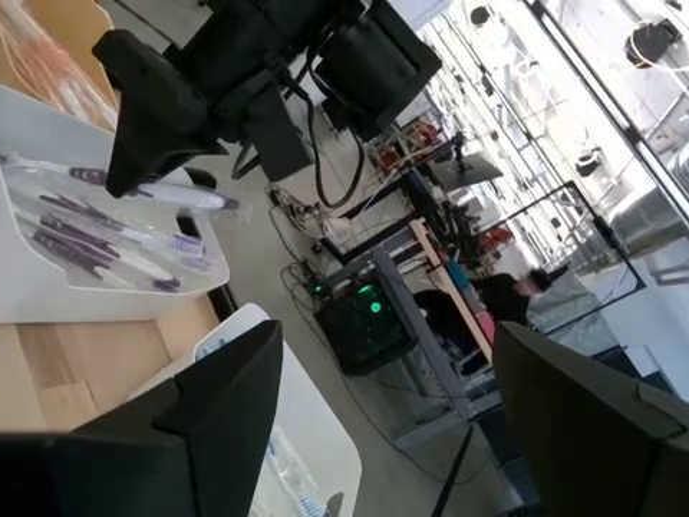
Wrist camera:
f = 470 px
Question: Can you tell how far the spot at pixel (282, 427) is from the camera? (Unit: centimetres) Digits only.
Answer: 46.0

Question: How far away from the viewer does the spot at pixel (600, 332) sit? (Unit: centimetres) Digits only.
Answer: 382.8

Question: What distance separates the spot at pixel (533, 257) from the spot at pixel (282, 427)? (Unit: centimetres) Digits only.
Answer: 377.3

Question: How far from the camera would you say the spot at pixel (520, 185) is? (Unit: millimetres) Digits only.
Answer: 4181

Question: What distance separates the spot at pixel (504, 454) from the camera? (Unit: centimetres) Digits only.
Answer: 413.5

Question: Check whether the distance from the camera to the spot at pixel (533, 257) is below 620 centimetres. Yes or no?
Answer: Yes

